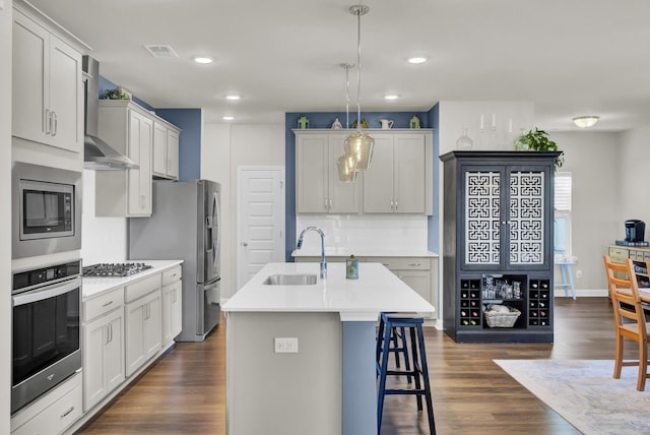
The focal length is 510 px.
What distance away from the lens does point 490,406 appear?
356 centimetres

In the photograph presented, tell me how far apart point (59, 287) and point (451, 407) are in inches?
103

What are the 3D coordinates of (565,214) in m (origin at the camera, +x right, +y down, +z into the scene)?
(3.82, -0.04, 8.09)

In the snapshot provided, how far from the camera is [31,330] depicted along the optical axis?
2520 millimetres

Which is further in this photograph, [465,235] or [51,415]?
[465,235]

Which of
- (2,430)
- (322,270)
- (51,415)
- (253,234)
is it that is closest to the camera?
(2,430)

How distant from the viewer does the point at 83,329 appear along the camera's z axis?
124 inches

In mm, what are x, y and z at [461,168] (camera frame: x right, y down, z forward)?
(1458, -526, 5422)

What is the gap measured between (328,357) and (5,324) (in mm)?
1549

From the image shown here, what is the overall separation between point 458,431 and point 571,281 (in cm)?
569

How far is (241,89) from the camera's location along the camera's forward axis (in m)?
5.35

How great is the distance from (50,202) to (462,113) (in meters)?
4.61

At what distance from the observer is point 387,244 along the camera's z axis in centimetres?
657

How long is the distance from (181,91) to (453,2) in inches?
126

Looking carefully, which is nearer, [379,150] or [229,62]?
[229,62]

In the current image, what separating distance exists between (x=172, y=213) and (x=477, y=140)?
139 inches

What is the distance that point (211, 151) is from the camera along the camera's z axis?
24.0ft

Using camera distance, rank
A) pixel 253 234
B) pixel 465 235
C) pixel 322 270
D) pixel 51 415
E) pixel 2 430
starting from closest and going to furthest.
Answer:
pixel 2 430 < pixel 51 415 < pixel 322 270 < pixel 465 235 < pixel 253 234

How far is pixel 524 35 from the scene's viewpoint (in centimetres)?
375

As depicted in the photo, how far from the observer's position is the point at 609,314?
6777 millimetres

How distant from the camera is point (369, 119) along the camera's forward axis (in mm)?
6570

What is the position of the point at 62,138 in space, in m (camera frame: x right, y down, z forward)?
(-1.45, -0.44, 2.81)

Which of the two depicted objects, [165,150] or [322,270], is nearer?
[322,270]
